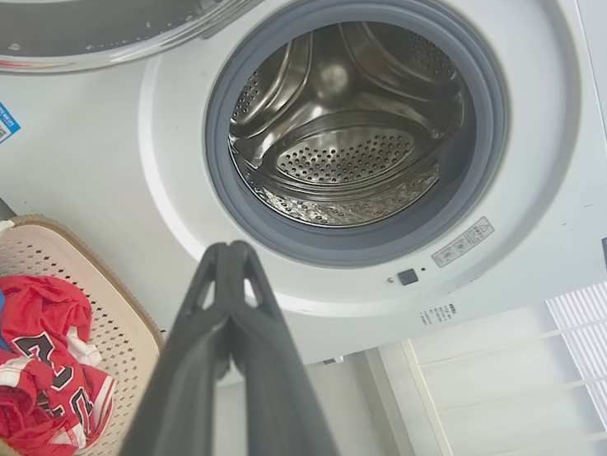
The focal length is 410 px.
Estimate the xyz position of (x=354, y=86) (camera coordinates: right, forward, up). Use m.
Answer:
(0.058, 0.485, 0.165)

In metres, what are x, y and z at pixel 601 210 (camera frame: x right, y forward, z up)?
(0.347, 0.515, 0.020)

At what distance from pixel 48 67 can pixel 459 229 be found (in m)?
0.493

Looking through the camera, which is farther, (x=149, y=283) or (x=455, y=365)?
(x=455, y=365)

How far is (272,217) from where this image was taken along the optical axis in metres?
0.571

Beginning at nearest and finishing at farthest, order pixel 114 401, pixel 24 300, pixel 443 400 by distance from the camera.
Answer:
pixel 24 300 → pixel 114 401 → pixel 443 400

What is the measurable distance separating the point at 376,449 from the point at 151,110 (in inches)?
63.65

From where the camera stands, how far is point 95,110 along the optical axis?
457mm

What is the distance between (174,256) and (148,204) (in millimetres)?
88

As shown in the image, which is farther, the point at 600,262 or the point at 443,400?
the point at 443,400

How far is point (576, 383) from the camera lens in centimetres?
160.8

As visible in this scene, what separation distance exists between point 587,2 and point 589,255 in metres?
0.298

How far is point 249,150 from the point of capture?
20.75 inches

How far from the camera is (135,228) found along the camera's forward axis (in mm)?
546

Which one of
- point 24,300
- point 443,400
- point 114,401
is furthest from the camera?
point 443,400

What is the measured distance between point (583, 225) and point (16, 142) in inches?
28.36

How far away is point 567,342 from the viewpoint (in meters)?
1.661

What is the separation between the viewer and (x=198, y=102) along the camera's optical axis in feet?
1.552

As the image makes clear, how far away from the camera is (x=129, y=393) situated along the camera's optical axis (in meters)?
0.545

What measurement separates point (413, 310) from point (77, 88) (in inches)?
20.95

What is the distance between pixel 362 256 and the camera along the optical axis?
22.93 inches

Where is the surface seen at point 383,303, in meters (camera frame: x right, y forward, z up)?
(0.114, 0.616, -0.112)

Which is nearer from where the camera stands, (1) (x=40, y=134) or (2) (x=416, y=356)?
(1) (x=40, y=134)
